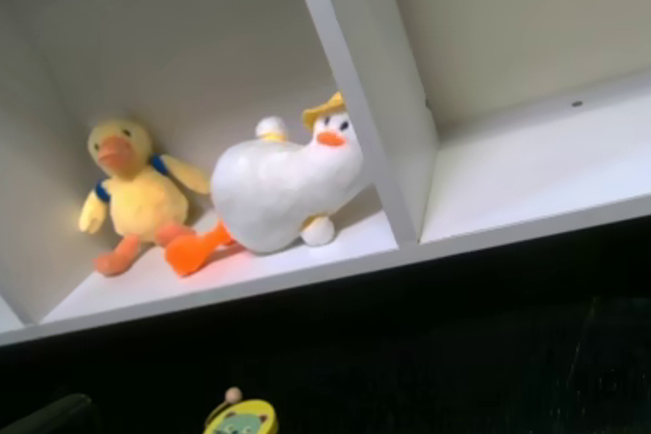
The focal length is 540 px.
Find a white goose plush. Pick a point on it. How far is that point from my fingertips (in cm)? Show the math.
Where the fingertips would meet: pixel (361, 410), depth ≈ 9.9 cm
White goose plush: pixel (284, 183), depth ≈ 34.3 cm
Forward = object depth − fingertip depth = 34.3 − 9.9 = 24.4 cm
Right of the fingertips ≈ -4.8 cm
Down from the fingertips ≈ -6.9 cm
Straight-line distance = √(forward² + right² + down²) = √(24.4² + (-4.8)² + (-6.9)²) = 25.8 cm
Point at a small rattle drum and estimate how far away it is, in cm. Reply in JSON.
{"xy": [242, 421], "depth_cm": 36.2}
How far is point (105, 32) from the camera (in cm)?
46.7
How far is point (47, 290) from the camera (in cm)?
43.6
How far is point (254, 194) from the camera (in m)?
0.35
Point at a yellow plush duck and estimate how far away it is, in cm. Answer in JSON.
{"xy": [139, 194], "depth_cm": 45.9}
